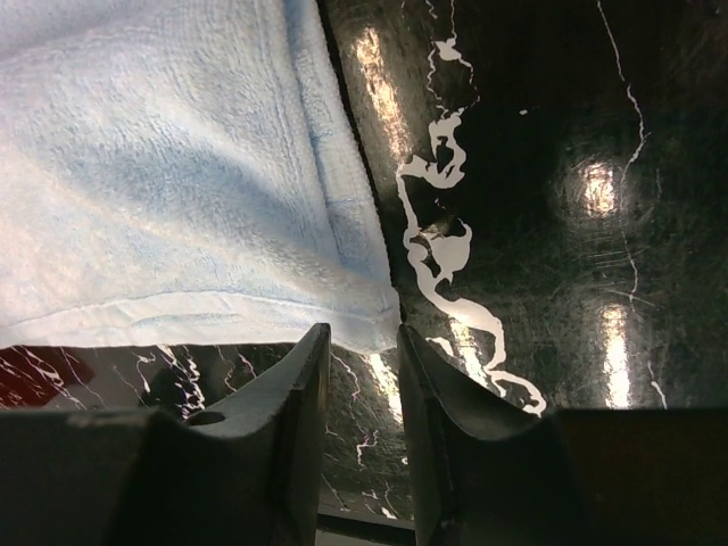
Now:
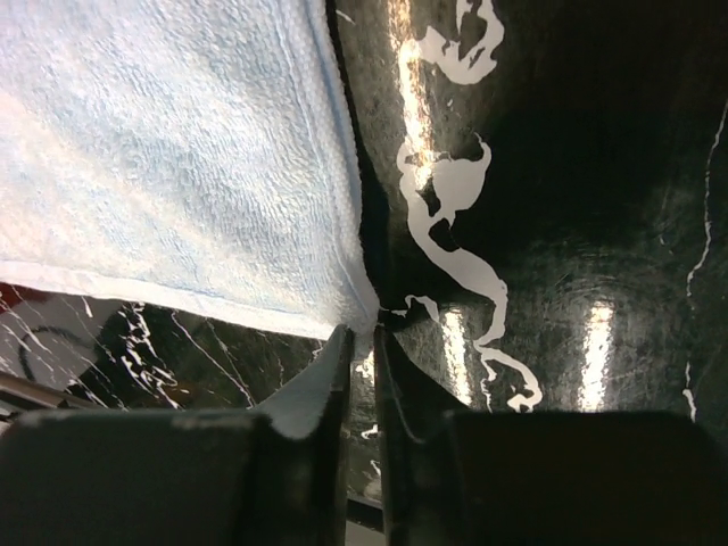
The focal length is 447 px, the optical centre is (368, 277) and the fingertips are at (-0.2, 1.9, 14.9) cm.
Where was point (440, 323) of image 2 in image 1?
[455, 356]
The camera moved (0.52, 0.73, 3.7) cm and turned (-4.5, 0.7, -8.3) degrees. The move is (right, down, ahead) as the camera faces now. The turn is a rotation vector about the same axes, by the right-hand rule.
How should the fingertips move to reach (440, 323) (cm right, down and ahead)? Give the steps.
Same point in image 1: (455, 356)
Lens distortion: small
Corrected for the turn = (455, 356) rotated by (4.5, -0.7, 8.3) degrees = (439, 331)
Parallax in y = 331 − 323 = 8 px, too small to triangulate
Depth ≈ 14.0 cm
Right of the camera = (x − centre x) × depth / focal length = (440 − 368) × 14.0 / 447 = 2.3 cm
Down from the camera = (y − centre y) × depth / focal length = (323 − 277) × 14.0 / 447 = 1.4 cm
Offset = (right, down, depth) − fingertips = (2.3, 1.4, 14.0) − (-0.2, 1.9, 14.9) = (2.5, -0.5, -0.9) cm
Between the fingers? maybe
